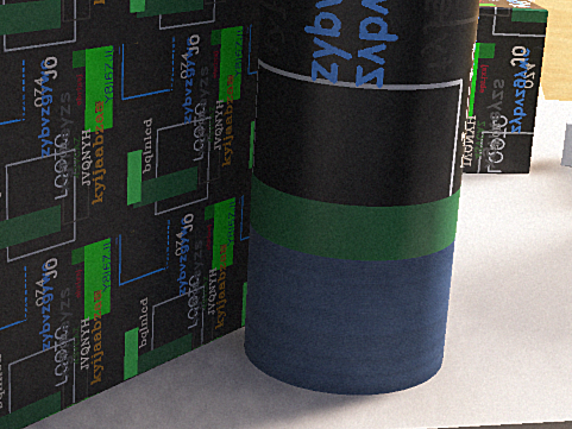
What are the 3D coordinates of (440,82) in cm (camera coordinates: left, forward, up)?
(-4.0, 31.4, 3.5)

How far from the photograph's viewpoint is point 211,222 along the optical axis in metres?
0.350

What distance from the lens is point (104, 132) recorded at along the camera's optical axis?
306mm

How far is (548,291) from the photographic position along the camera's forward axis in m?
0.418

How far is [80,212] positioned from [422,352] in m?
0.105

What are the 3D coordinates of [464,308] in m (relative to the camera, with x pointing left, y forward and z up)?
(-0.059, 0.400, -0.031)

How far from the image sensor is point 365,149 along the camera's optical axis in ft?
1.028

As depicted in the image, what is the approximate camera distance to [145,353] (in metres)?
0.340

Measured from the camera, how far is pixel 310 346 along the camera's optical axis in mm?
333

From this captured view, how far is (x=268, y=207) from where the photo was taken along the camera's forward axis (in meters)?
0.332

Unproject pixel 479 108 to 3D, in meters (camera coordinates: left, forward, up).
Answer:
(-0.088, 0.545, 0.048)

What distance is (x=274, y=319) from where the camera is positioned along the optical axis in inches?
13.33

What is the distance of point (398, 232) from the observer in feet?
1.058
